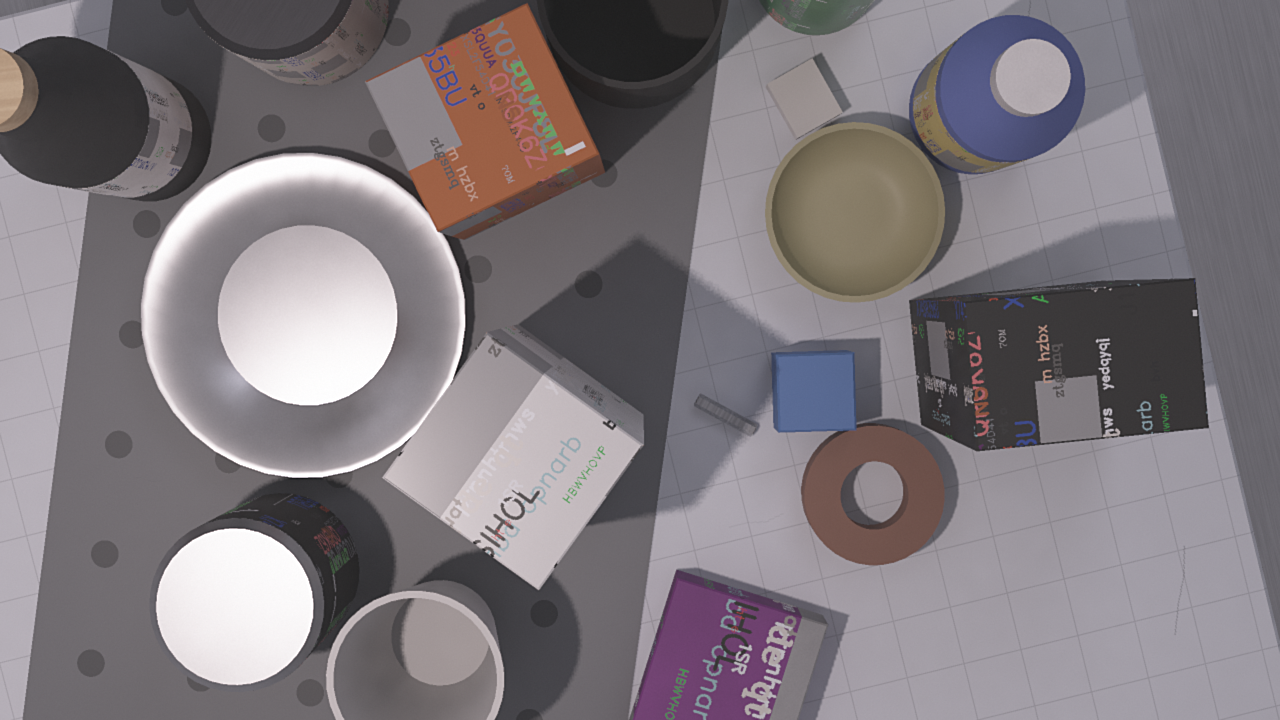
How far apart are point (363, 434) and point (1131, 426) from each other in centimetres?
35.5

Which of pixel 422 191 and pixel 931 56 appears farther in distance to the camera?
pixel 931 56

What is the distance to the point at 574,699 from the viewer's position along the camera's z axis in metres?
0.921

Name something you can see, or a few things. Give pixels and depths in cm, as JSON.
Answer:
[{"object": "box", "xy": [1060, 363], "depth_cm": 76.1}]

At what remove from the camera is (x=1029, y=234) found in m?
0.914

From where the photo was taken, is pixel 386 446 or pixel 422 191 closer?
pixel 422 191

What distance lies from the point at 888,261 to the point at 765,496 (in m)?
0.126

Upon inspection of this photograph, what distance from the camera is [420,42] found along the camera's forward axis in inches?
35.85

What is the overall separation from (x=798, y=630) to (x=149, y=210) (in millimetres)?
365

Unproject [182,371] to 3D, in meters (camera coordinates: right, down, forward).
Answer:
(-0.215, 0.005, 0.903)

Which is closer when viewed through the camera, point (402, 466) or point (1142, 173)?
point (402, 466)

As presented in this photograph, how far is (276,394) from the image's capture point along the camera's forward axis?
0.912 m

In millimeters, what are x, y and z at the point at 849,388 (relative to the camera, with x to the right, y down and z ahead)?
(96, 13, 881)

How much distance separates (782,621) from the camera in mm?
891

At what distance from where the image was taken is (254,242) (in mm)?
910

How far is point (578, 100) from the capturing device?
0.912 metres

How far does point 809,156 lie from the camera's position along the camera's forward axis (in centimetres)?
90.1

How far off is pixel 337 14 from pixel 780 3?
197 millimetres
